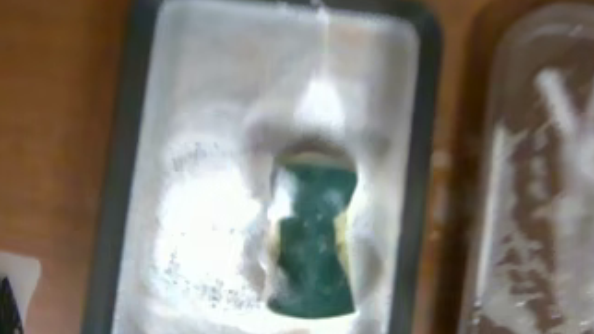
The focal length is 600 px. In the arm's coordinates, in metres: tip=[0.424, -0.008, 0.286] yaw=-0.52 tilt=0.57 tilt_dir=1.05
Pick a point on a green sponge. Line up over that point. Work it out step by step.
Green sponge: at (316, 242)
Spot straight below the gripper: (315, 200)
Gap right in the image: about 0.000 m
Gap up in the image: about -0.024 m
Image right, in the arm's axes = (cos(yaw), sin(yaw)) = (cos(-0.52), sin(-0.52)) = (0.868, -0.497)
Image up, in the arm's axes = (-sin(yaw), cos(yaw)) = (0.497, 0.868)
Move = gap right * image right + gap up * image up = 0.000 * (0.868, -0.497) + (-0.024) * (0.497, 0.868) = (-0.012, -0.021) m
Target = tip + move = (0.424, -0.008) + (-0.012, -0.021) = (0.412, -0.029) m
Length of the move = sqrt((-0.012)^2 + (-0.021)^2) = 0.024 m
Already lined up (within 0.02 m)? 0.024 >= 0.02, so no
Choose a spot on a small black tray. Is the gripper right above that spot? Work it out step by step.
Small black tray: at (122, 222)
Spot straight below the gripper: (315, 200)
Gap right in the image: about -0.121 m
Gap up in the image: about -0.016 m
Image right, in the arm's axes = (cos(yaw), sin(yaw)) = (cos(-0.52), sin(-0.52)) = (0.868, -0.497)
Image up, in the arm's axes = (-sin(yaw), cos(yaw)) = (0.497, 0.868)
Move = gap right * image right + gap up * image up = -0.121 * (0.868, -0.497) + (-0.016) * (0.497, 0.868) = (-0.113, 0.046) m
Target = tip + move = (0.424, -0.008) + (-0.113, 0.046) = (0.311, 0.038) m
Length of the move = sqrt((-0.113)^2 + 0.046^2) = 0.122 m
Lined up (within 0.02 m)? 0.122 >= 0.02, so no
